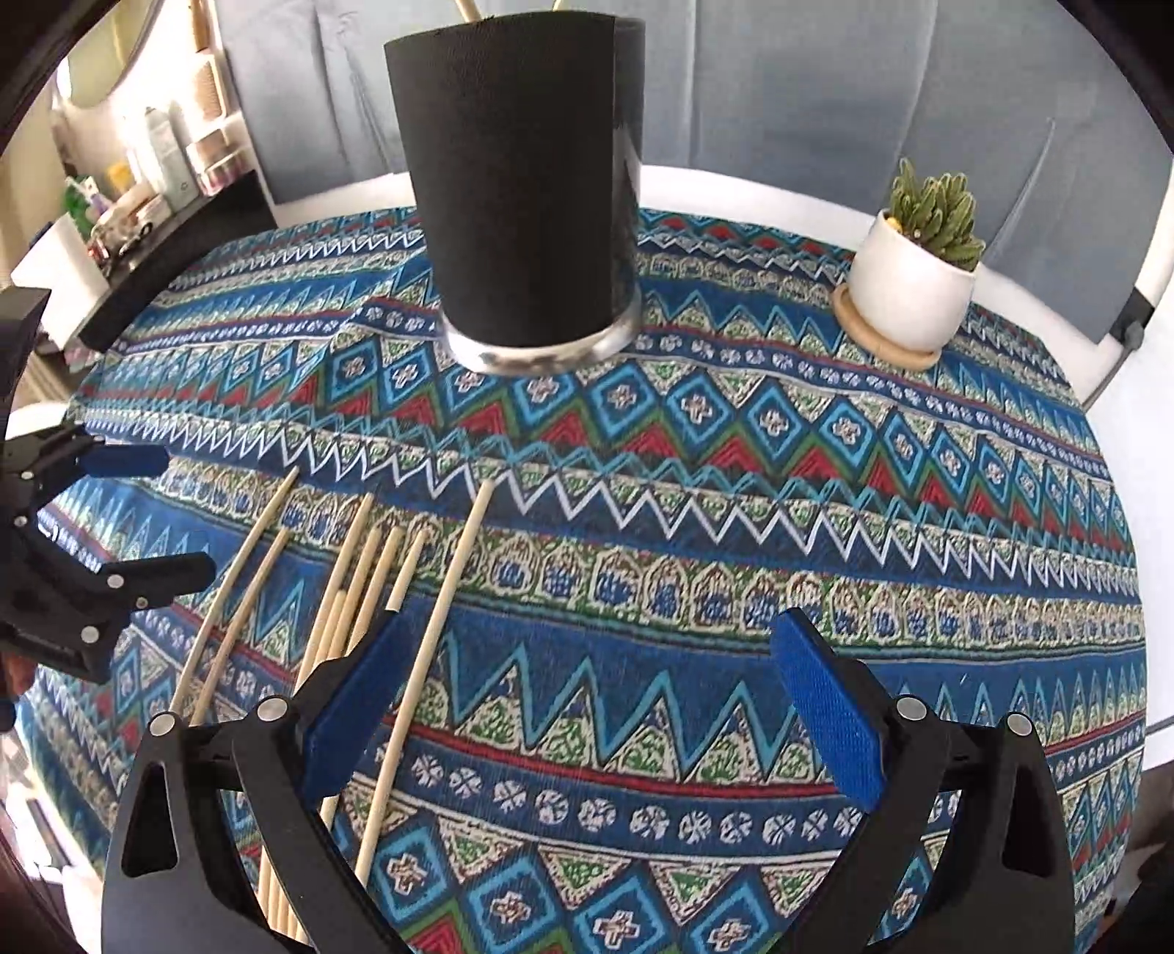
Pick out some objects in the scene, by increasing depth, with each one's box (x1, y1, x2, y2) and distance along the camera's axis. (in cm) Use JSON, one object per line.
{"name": "black cylindrical container", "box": [385, 12, 644, 374], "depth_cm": 12.0}
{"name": "patterned blue tablecloth", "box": [21, 210, 1145, 954], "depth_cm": 12.6}
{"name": "wooden stick", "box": [316, 526, 382, 668], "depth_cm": 14.1}
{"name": "wooden stick", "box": [346, 526, 405, 654], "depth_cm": 15.0}
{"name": "wooden stick", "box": [191, 528, 290, 726], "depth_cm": 15.1}
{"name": "wooden stick", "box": [295, 494, 374, 691], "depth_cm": 15.5}
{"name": "wooden stick", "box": [385, 528, 429, 611], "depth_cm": 15.6}
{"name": "white plant pot", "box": [847, 210, 975, 353], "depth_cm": 18.5}
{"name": "round wooden coaster", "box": [831, 283, 941, 371], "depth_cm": 22.8}

